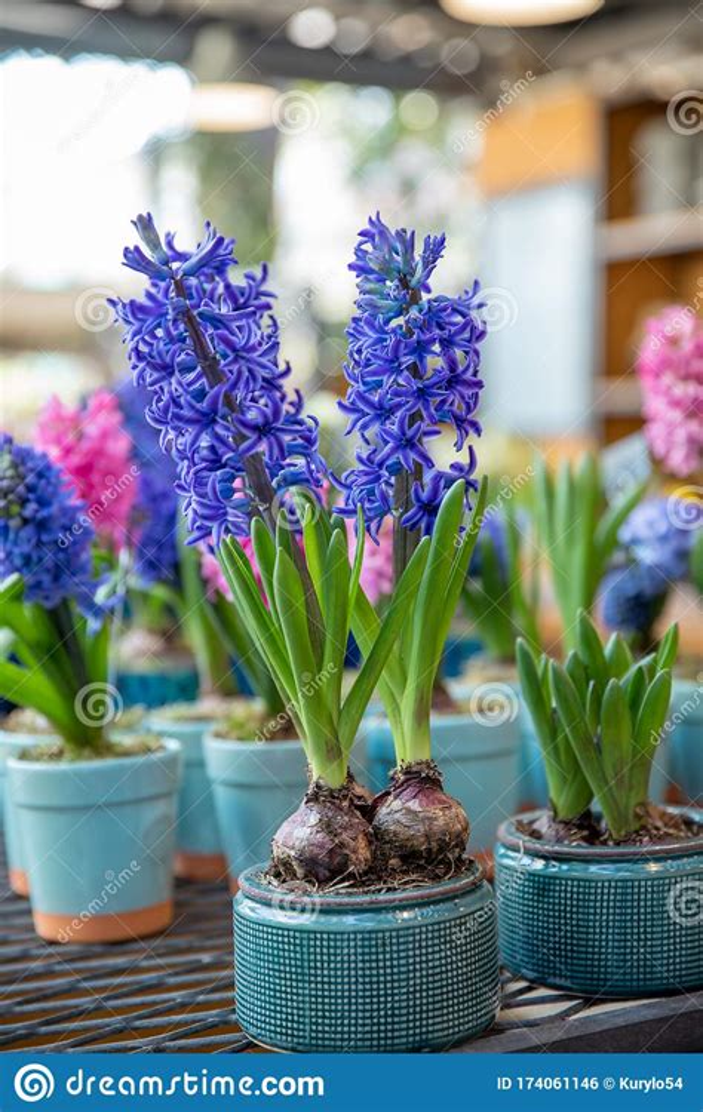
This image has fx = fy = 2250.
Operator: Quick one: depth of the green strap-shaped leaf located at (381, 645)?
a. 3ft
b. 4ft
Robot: b
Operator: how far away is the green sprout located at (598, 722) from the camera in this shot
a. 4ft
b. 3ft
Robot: a
